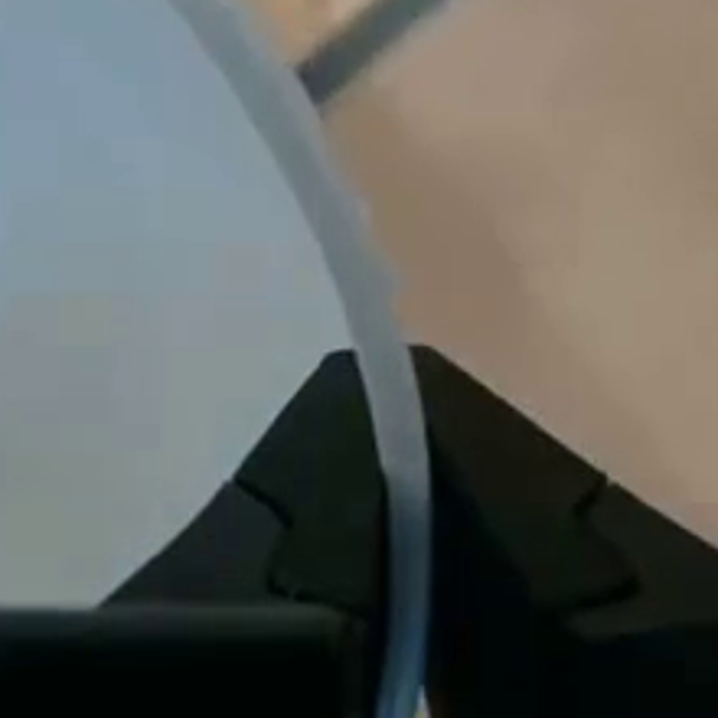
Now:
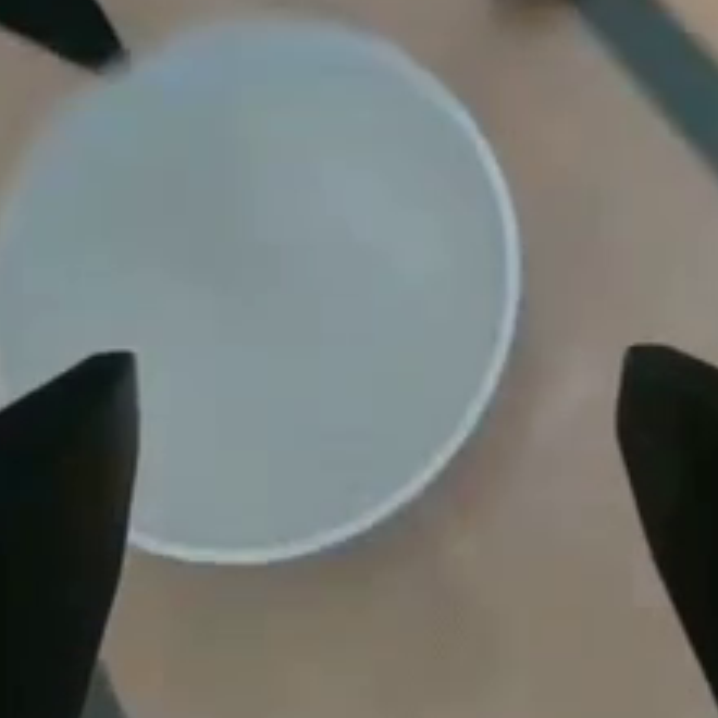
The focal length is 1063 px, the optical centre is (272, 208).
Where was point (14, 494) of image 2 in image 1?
on the gripper
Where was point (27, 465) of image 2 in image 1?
on the gripper
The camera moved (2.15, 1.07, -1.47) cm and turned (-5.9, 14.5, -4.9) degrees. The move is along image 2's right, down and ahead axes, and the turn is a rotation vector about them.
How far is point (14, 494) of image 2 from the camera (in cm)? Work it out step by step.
Same point in image 1: it moves with the camera, so can't triangulate
Depth: about 7.2 cm
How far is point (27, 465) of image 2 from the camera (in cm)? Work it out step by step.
Same point in image 1: it moves with the camera, so can't triangulate
Depth: about 7.6 cm
